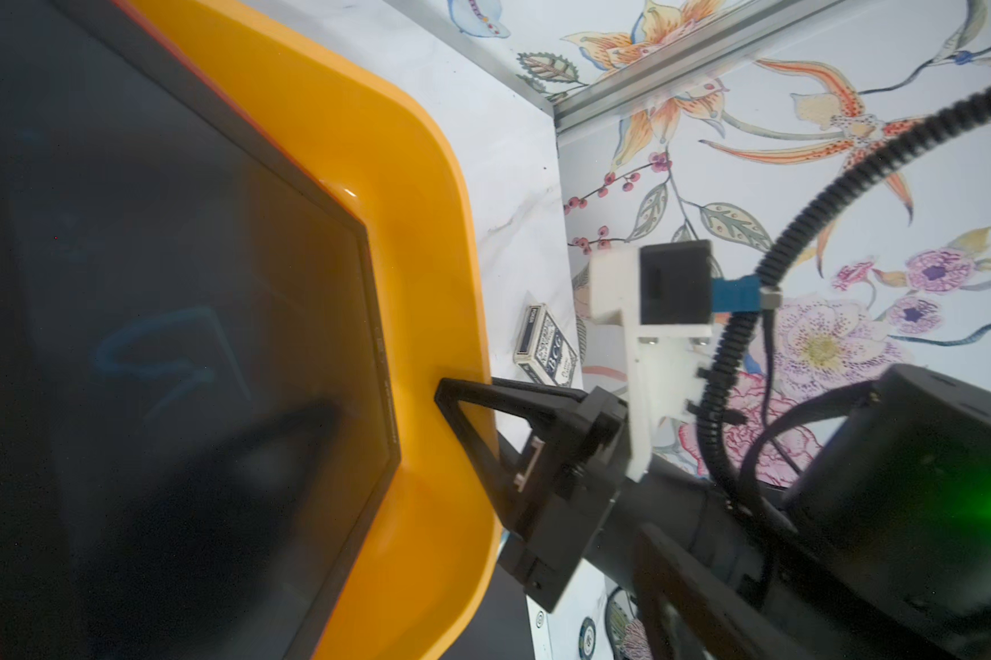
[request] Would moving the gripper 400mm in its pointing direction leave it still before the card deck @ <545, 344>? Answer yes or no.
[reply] No.
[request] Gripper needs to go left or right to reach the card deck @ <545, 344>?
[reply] For alignment with the card deck @ <545, 344>, the direction of travel is right.
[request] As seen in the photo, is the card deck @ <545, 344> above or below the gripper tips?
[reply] In the photo, the card deck @ <545, 344> is above the gripper tips.
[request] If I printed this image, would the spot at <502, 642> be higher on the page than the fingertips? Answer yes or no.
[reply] No.
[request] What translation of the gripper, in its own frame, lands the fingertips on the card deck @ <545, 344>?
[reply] The TCP reaches the card deck @ <545, 344> after a tool-frame translation of 98mm right, 92mm down and 270mm forward.
